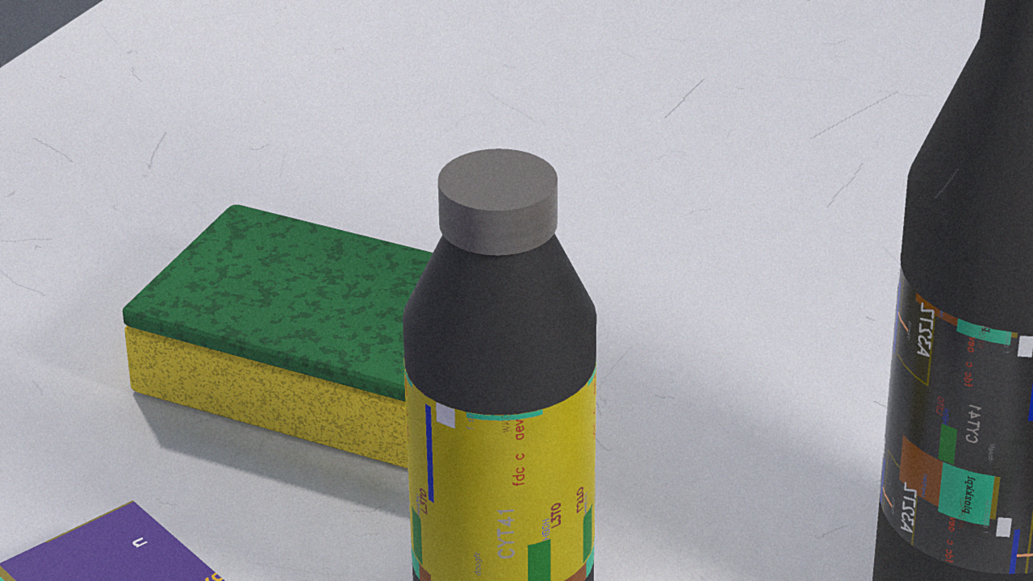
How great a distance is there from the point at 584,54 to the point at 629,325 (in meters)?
0.18

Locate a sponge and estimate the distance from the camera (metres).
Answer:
(282, 331), 0.783 metres

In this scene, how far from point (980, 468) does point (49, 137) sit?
0.41 m

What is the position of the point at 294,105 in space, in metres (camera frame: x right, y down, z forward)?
(-0.082, -0.068, 0.960)

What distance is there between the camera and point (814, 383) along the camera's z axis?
2.664 ft

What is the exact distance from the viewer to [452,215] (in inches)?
25.52

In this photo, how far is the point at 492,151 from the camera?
0.67 metres

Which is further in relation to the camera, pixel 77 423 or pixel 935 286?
pixel 77 423

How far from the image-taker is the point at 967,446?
655 mm

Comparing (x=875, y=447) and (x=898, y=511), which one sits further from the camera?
(x=875, y=447)

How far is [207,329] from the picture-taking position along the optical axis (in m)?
0.78

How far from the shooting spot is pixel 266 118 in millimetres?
952

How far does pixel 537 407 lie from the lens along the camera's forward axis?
665 mm

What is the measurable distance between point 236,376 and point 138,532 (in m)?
0.08

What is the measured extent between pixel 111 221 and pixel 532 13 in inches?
8.22

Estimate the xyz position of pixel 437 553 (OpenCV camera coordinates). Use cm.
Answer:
(-2.1, 7.0, 69.7)

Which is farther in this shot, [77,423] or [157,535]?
[77,423]

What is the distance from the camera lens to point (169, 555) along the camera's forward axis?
28.07 inches
